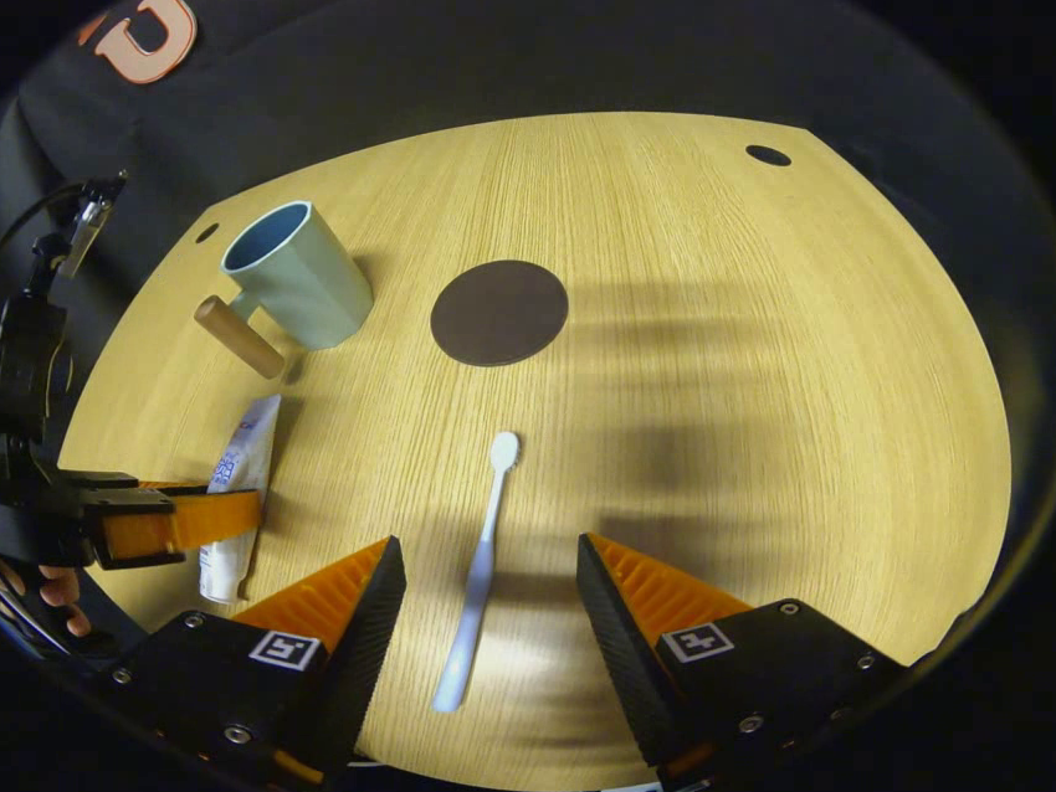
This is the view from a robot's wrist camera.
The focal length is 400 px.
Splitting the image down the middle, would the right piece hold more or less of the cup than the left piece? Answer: less
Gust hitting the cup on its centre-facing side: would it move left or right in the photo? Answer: left
